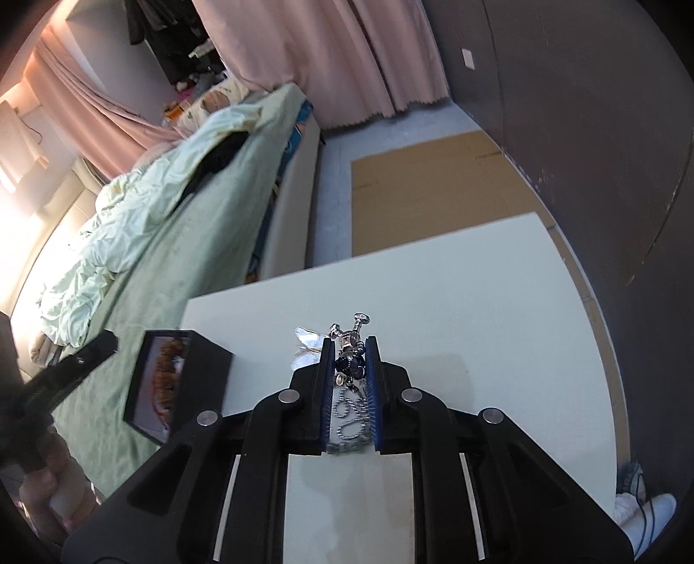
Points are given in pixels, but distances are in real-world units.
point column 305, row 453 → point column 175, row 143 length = 195 centimeters
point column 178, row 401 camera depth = 18 centimeters
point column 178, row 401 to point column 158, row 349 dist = 12 centimeters
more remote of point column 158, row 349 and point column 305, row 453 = point column 158, row 349
